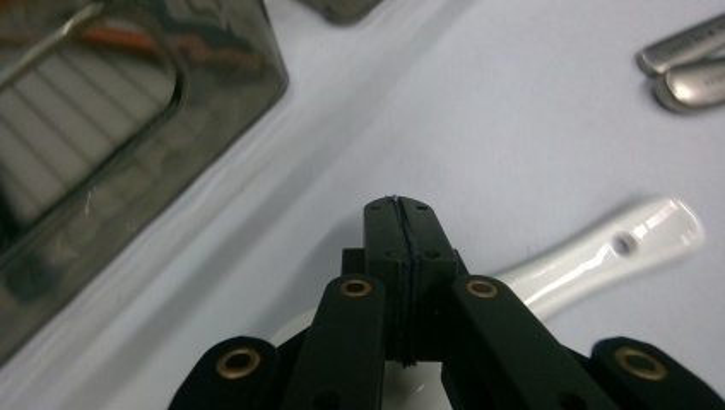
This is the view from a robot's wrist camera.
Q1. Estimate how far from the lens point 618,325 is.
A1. 107 millimeters

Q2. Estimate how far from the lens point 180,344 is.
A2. 112 millimeters

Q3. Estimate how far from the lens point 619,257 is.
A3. 113 millimeters

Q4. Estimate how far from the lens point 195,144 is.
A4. 117 millimeters

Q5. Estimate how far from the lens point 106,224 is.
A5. 107 millimeters

